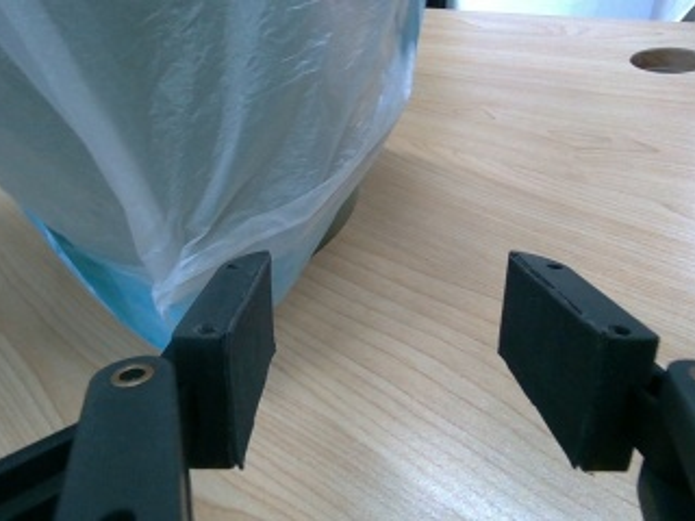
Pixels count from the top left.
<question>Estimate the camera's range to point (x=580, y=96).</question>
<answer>About 32.5 centimeters</answer>
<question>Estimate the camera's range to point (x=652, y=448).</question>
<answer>About 6.7 centimeters</answer>
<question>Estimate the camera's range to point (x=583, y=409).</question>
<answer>About 7.4 centimeters</answer>
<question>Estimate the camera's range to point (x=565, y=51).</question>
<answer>About 38.8 centimeters</answer>
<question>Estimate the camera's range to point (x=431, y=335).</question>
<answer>About 19.3 centimeters</answer>
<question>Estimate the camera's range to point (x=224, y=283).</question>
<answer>About 8.8 centimeters</answer>
